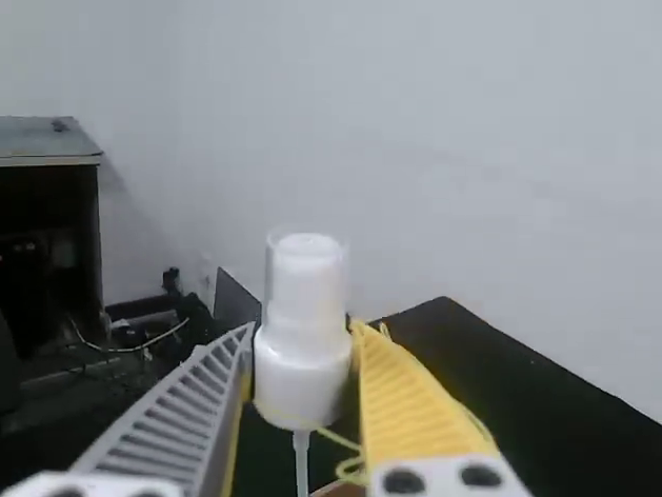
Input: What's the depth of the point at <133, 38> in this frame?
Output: Approximately 55 in.
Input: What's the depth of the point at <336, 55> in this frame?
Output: Approximately 35 in.
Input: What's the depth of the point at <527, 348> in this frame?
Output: Approximately 27 in.
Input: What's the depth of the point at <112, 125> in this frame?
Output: Approximately 59 in.
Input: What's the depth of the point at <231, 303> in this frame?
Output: Approximately 55 in.
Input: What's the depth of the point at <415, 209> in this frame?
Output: Approximately 32 in.
